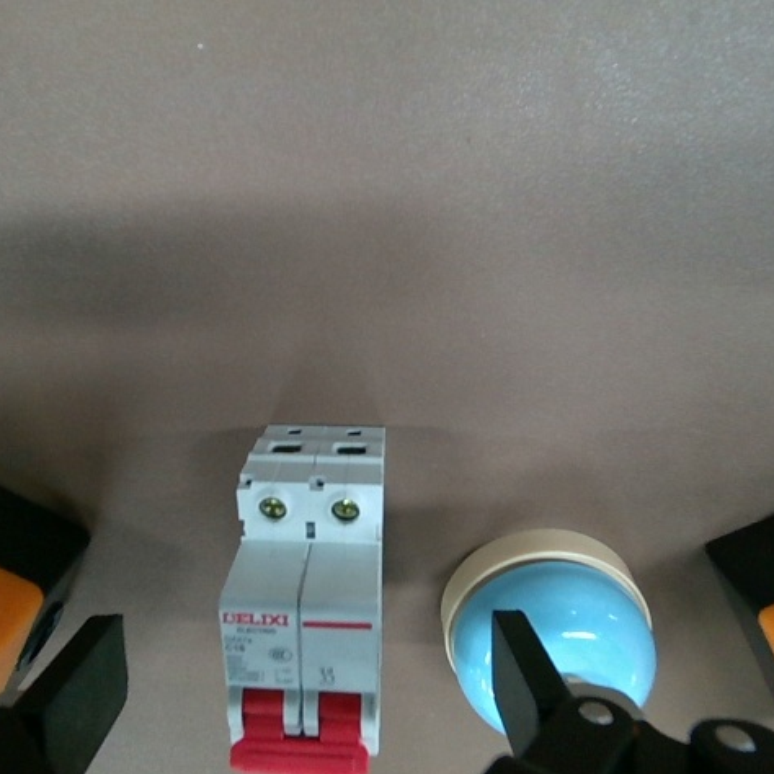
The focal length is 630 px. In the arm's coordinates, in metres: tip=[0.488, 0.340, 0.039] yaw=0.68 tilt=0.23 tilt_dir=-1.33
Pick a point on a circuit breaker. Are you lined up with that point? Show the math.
Circuit breaker: pixel (301, 604)
Going straight down, the gripper lands at: (308, 624)
Offset right in the image ≈ 0.002 m
Offset up in the image ≈ 0.023 m
Image right, in the arm's axes = (cos(yaw), sin(yaw)) = (cos(0.68), sin(0.68)) = (0.778, 0.629)
Image up, in the arm's axes = (-sin(yaw), cos(yaw)) = (-0.629, 0.778)
Move = offset right × image right + offset up × image up = 0.002 × (0.778, 0.629) + 0.023 × (-0.629, 0.778) = (-0.013, 0.019) m
Target = tip + move = (0.488, 0.340) + (-0.013, 0.019) = (0.475, 0.359) m
Length of the move = √((-0.013)² + 0.019²) = 0.023 m
Lined up (within 0.02 m)? 0.023 ≥ 0.02, so no
